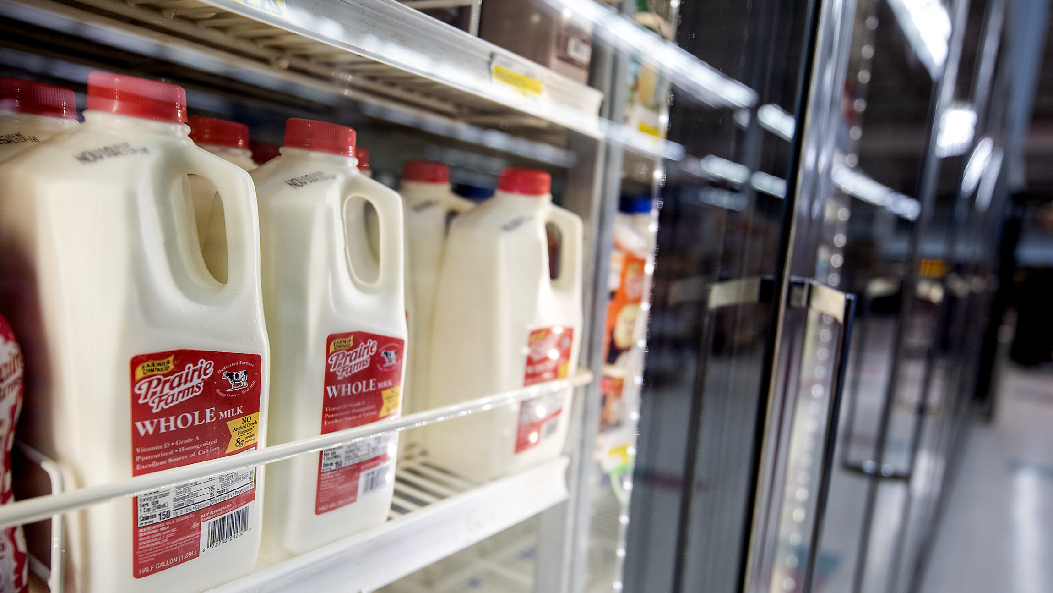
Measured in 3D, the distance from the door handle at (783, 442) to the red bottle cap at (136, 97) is 45 cm.
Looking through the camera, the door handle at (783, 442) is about 58 cm away.
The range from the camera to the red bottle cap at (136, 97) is 36 cm.
